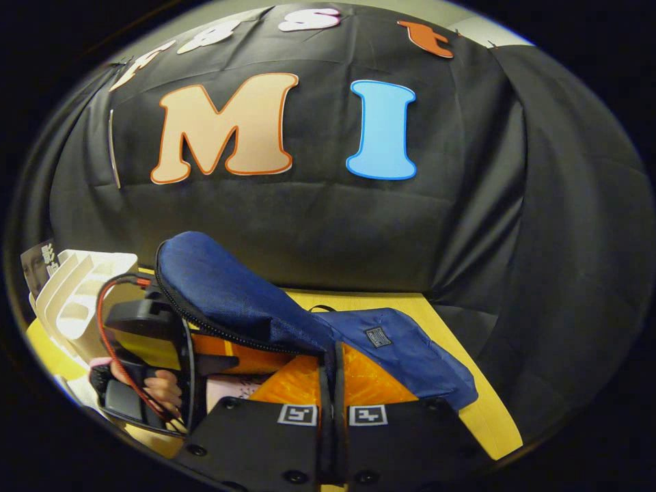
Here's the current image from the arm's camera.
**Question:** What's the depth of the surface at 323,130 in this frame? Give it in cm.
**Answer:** About 42.3 cm

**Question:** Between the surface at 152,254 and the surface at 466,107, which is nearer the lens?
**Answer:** The surface at 466,107

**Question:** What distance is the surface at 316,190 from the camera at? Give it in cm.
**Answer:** About 46.6 cm

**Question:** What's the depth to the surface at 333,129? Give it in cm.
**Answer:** About 42.2 cm

